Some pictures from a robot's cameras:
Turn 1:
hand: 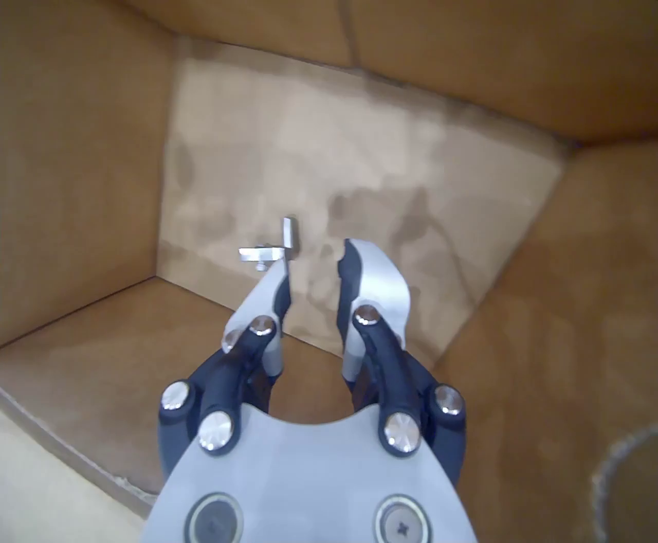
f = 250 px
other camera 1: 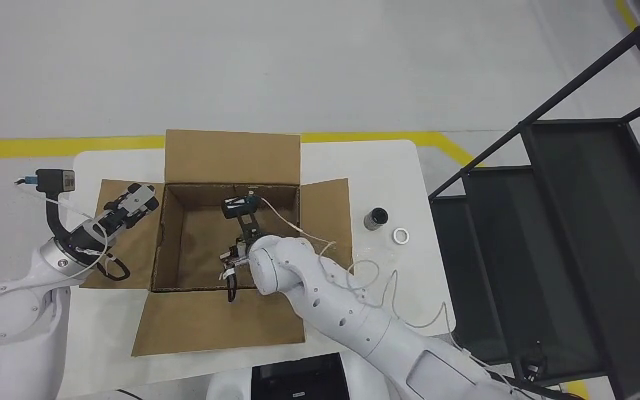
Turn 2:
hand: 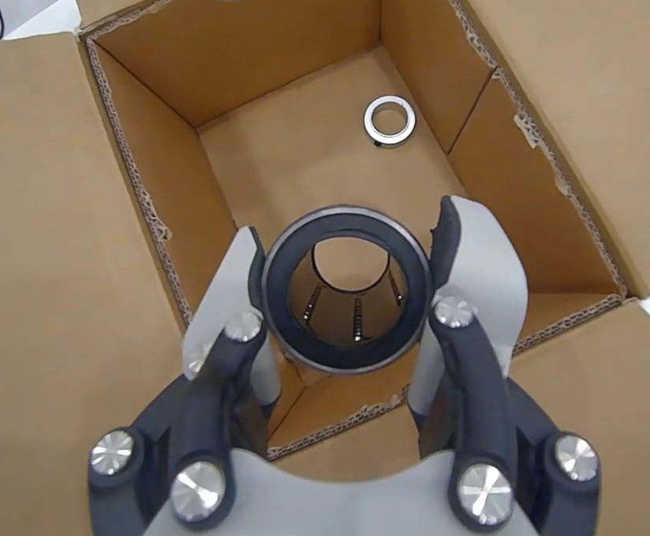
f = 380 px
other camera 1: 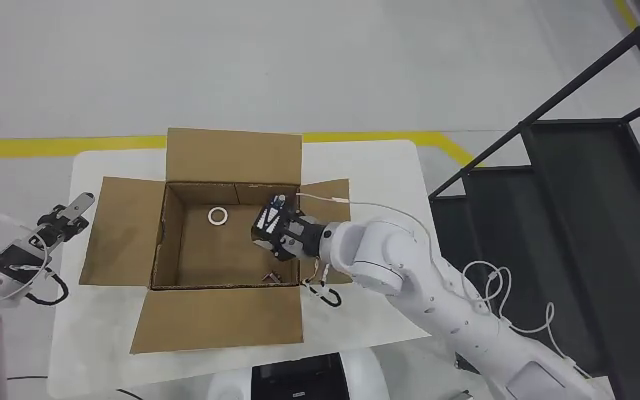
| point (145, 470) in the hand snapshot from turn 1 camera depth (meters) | 0.114 |
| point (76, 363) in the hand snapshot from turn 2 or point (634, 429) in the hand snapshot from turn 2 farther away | point (76, 363) in the hand snapshot from turn 2 |
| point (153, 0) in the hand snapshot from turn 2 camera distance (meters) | 0.244 |
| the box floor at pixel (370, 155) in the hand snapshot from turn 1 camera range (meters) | 0.172 |
